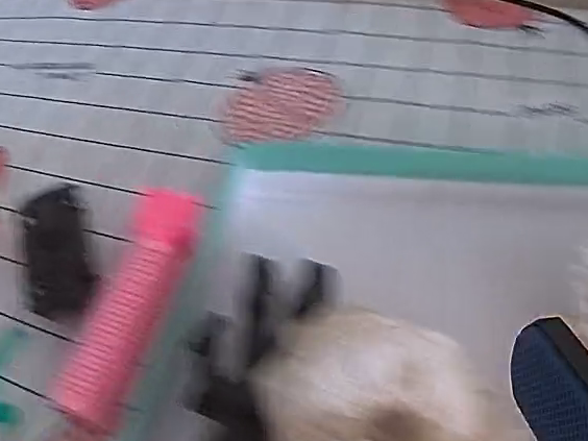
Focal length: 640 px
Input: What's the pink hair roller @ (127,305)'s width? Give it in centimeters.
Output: Roughly 2.7 cm.
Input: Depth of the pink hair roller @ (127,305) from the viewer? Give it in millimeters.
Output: I'd say 243 mm.
